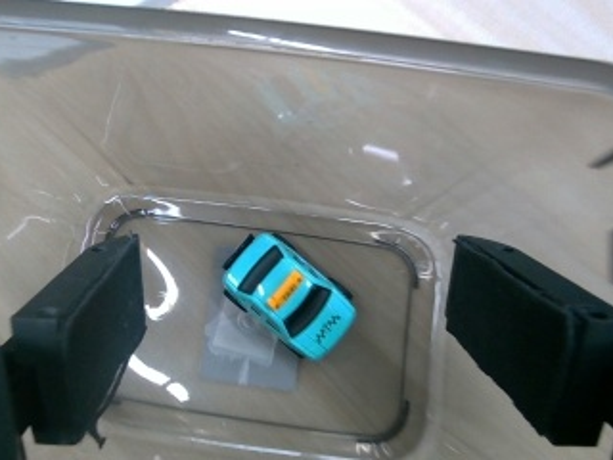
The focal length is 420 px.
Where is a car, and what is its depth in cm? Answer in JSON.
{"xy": [295, 301], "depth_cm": 18.9}
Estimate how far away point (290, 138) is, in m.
0.24
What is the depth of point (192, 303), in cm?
22.6
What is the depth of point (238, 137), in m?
0.24
